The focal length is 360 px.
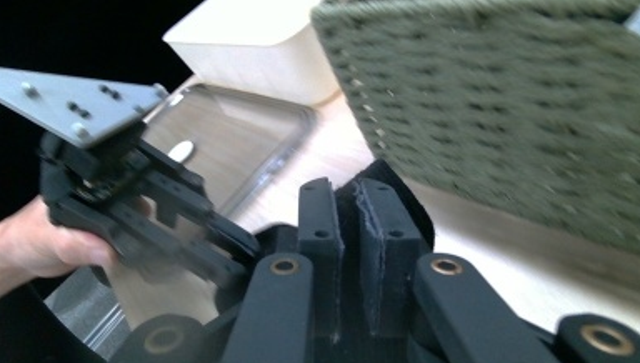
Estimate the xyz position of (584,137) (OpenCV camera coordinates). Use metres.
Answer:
(0.096, -0.016, 0.133)

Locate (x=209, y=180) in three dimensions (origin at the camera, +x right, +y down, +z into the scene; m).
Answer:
(-0.107, -0.001, 0.347)

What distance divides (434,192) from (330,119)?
13.3 centimetres

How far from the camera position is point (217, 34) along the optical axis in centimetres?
52.4

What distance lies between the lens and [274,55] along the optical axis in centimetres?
31.0

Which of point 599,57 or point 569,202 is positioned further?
point 569,202

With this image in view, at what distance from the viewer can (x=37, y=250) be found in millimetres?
239

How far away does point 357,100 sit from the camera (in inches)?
8.38

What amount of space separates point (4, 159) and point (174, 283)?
1.11 m

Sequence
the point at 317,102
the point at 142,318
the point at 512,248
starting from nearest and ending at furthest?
the point at 512,248 → the point at 142,318 → the point at 317,102

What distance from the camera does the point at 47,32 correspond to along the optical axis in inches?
39.59

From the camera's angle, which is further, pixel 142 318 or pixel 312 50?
pixel 312 50

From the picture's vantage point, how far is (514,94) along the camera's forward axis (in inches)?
5.46

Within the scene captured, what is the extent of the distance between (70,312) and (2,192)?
0.61 metres

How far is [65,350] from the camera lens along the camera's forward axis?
0.44 metres

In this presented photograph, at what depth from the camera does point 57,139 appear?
0.627ft

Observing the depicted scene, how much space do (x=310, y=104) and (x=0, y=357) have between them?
1.449ft

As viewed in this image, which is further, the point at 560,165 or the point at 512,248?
the point at 512,248

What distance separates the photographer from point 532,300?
16.3 cm

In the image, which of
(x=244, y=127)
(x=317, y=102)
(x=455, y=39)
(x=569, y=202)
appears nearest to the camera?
(x=455, y=39)

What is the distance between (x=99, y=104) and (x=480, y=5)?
18.5 centimetres

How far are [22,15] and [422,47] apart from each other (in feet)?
4.06

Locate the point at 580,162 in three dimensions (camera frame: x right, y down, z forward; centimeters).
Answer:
(10.1, -0.7, 14.2)
